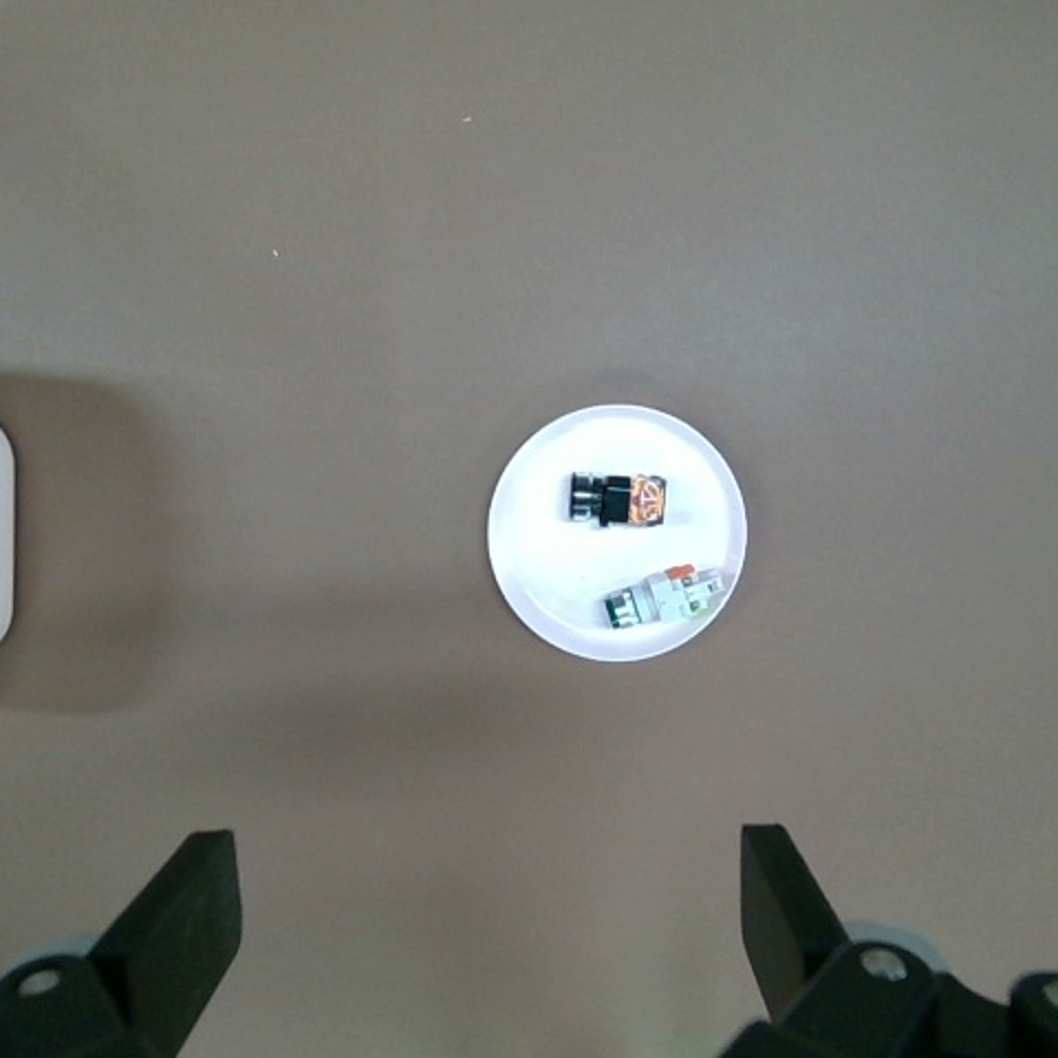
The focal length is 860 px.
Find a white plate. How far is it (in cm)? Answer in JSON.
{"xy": [556, 567], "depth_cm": 62.9}
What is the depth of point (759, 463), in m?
0.619
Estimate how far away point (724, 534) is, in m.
0.621
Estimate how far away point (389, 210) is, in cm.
61.1
